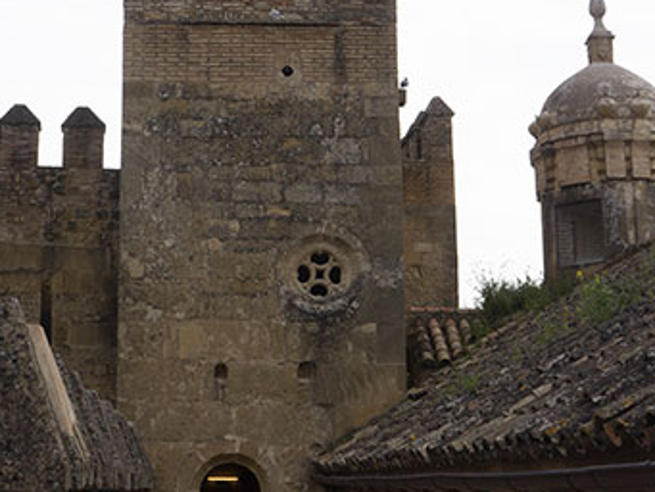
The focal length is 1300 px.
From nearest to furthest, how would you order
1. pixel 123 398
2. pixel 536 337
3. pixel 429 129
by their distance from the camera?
pixel 536 337 → pixel 123 398 → pixel 429 129

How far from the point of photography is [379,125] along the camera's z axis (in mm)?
16230

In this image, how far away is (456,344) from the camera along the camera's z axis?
16353mm

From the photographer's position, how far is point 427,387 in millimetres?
15322

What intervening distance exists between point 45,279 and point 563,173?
9.97 meters

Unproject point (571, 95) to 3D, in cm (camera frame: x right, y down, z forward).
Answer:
(423, -264, 2287)

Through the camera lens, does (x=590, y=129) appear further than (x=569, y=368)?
Yes

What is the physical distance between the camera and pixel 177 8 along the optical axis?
52.5 feet

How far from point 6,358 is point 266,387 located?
11.1 m

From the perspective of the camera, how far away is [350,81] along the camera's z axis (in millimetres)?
16276

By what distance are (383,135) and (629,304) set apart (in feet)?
21.4

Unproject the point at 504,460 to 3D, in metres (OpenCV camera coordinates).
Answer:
(0.96, 1.17, 7.30)

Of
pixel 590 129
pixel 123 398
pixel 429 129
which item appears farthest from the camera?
pixel 590 129

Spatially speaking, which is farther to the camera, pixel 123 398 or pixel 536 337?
pixel 123 398

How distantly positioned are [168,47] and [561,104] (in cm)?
921

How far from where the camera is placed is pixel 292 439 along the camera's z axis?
1557cm

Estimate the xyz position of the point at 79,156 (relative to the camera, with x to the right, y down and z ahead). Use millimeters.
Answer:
(-3282, -1180, 16953)

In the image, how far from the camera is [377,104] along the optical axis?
53.3ft

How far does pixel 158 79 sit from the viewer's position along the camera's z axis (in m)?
15.9

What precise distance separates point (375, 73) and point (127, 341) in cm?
454

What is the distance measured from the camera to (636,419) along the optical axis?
5.21 metres

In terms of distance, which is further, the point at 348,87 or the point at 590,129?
the point at 590,129

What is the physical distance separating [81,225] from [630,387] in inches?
457
